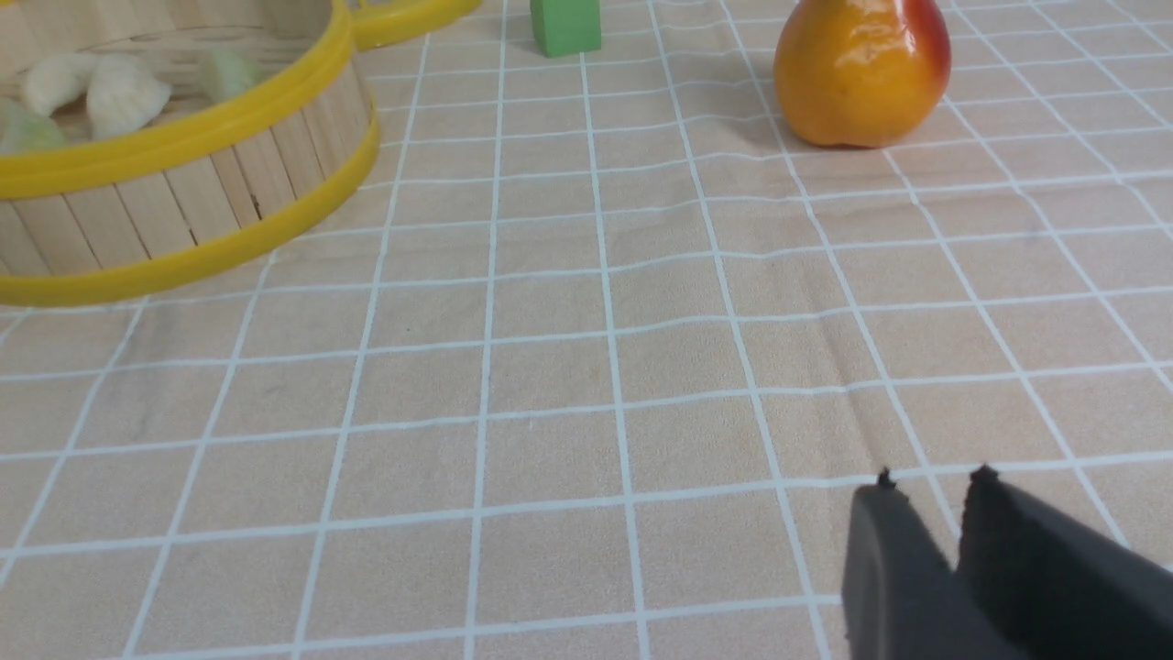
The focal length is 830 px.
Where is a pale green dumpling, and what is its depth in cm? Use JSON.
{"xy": [230, 71], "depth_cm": 40.7}
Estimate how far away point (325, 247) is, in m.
0.374
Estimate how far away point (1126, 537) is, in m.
0.246
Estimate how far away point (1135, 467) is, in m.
0.264
